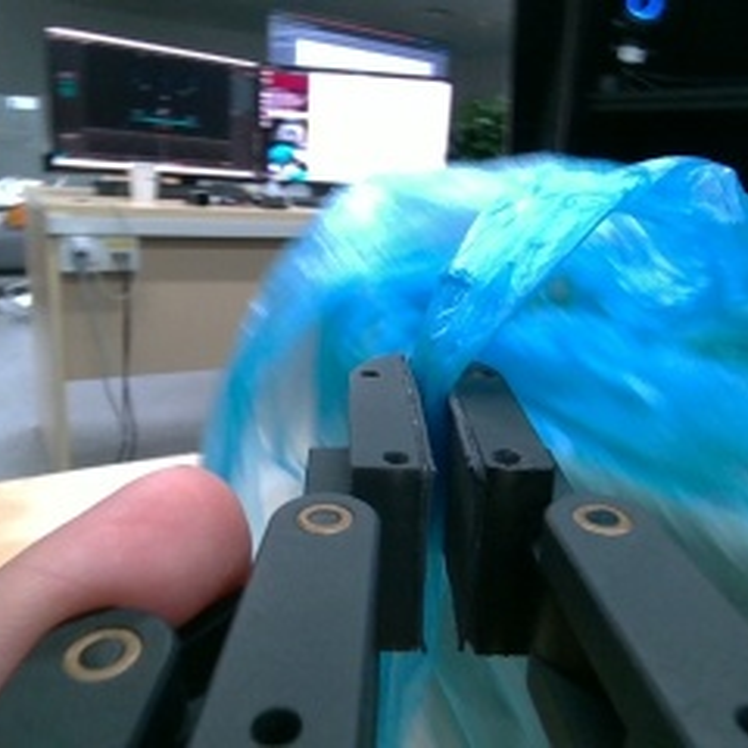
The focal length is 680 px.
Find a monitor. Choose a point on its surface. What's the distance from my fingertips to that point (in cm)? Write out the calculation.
Where the fingertips would meet: at (418, 419), depth ≈ 11.4 cm
Monitor: at (353, 126), depth ≈ 220.5 cm
Ahead = object depth − fingertip depth = 220.5 − 11.4 = 209.1 cm
Right of the fingertips ≈ -3.4 cm
Down from the fingertips ≈ -81.8 cm
Straight-line distance = √(ahead² + right² + down²) = √(209.1² + (-3.4)² + (-81.8)²) = 224.6 cm
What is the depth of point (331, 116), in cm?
218.9
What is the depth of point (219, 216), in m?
1.65
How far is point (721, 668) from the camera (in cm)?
5.2
